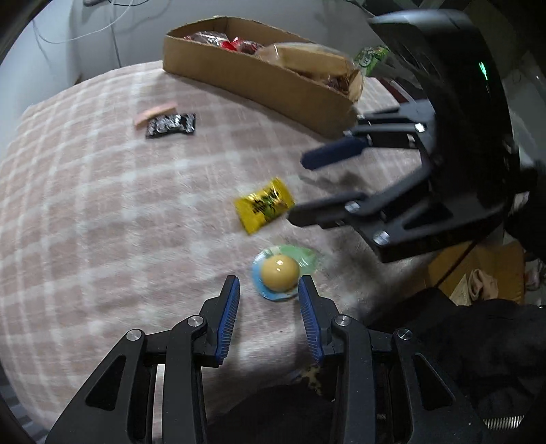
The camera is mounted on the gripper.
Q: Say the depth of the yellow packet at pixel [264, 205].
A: 162 millimetres
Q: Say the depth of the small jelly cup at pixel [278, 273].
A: 138 millimetres
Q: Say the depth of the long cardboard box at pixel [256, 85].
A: 197 millimetres
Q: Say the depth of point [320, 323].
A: 77 millimetres
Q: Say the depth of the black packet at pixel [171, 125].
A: 169 millimetres
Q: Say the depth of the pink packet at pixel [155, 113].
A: 168 millimetres
